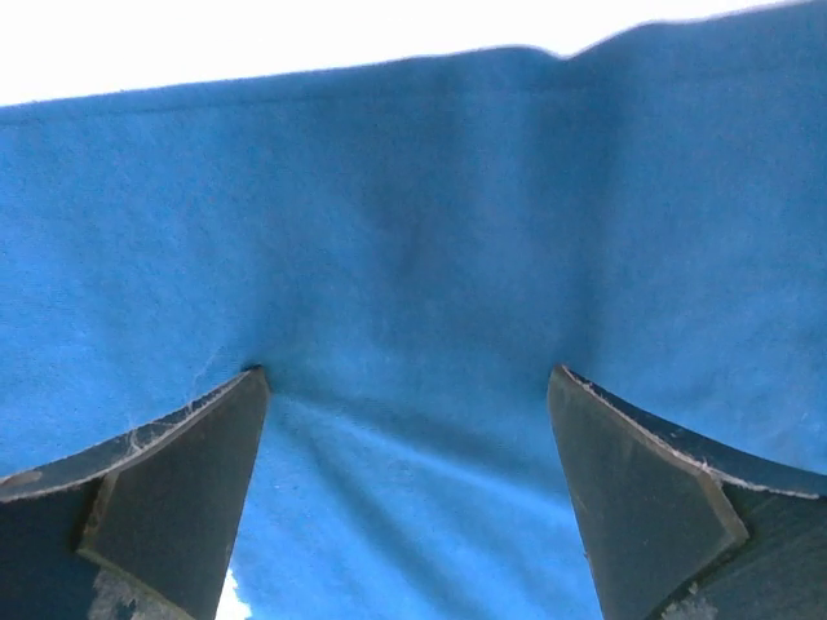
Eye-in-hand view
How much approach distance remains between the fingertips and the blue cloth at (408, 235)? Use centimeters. 2.1 cm
